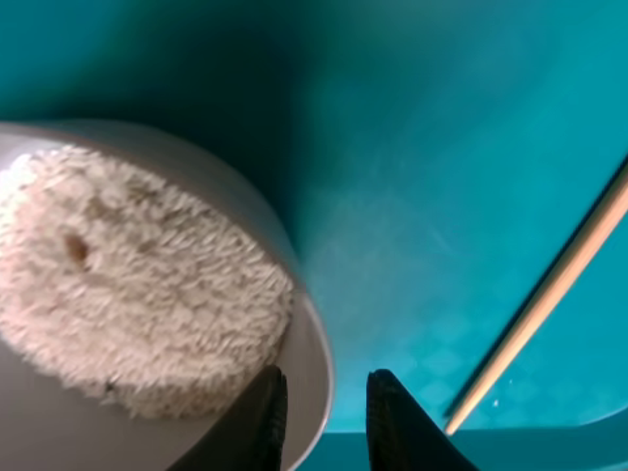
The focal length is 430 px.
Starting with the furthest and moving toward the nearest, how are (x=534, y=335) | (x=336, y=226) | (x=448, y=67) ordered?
(x=534, y=335), (x=336, y=226), (x=448, y=67)

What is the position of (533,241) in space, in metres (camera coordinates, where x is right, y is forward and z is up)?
(0.071, 0.134, -0.002)

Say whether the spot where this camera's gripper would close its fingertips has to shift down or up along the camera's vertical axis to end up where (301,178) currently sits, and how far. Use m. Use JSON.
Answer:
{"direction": "up", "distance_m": 0.051}

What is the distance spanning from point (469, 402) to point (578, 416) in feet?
0.171

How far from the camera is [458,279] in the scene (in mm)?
141

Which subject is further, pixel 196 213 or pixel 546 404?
pixel 546 404

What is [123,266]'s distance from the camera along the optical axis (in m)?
0.122

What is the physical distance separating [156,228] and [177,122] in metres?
0.030

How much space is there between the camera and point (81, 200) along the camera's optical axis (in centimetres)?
11.7

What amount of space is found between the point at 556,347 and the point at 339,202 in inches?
4.06

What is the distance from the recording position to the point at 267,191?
0.126 meters

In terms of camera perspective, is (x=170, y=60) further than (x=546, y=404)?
No

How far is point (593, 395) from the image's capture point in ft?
0.555

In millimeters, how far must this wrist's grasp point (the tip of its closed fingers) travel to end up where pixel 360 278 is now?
52

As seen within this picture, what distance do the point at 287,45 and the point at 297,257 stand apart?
63mm

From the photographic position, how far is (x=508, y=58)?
108mm

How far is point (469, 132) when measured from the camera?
0.386ft

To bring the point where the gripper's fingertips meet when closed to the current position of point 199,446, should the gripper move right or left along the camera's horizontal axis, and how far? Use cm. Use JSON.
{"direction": "left", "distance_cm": 1.9}

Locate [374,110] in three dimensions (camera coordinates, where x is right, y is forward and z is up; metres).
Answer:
(0.017, 0.115, 0.034)

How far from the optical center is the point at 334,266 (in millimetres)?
139

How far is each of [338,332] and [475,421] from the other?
78mm

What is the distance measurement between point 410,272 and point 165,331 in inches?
3.12

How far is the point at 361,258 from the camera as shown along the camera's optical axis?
138mm

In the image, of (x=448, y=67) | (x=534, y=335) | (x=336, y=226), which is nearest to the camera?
(x=448, y=67)

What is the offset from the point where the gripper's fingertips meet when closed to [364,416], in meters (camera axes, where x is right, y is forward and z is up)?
(0.019, 0.080, -0.041)

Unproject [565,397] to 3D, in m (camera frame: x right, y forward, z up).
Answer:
(0.104, 0.170, -0.067)
